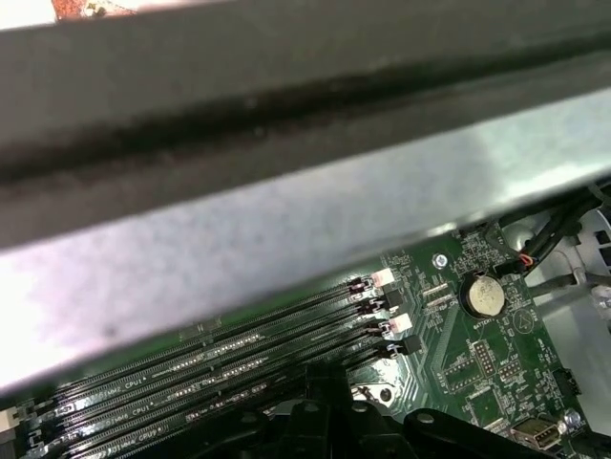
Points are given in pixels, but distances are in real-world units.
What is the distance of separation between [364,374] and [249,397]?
2.02 inches

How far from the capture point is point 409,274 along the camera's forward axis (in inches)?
7.33

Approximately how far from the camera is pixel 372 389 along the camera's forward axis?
168 millimetres

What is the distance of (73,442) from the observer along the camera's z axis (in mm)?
139

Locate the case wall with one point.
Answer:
(285, 190)

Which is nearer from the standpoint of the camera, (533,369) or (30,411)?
(30,411)

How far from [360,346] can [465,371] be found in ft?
0.181

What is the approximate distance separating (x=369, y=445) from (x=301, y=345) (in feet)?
0.267

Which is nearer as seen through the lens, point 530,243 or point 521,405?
point 521,405

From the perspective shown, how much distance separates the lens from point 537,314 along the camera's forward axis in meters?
0.197

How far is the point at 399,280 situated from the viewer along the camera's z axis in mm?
184

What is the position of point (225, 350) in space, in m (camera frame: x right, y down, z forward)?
(-0.032, 0.049, 0.158)

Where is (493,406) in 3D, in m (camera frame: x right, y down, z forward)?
(0.091, 0.083, 0.180)

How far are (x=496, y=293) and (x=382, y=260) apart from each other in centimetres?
6.1

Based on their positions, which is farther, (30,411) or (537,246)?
(537,246)

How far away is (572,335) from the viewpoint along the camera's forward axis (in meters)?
0.214

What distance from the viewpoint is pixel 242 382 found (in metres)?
0.157

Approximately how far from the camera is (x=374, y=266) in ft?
0.592
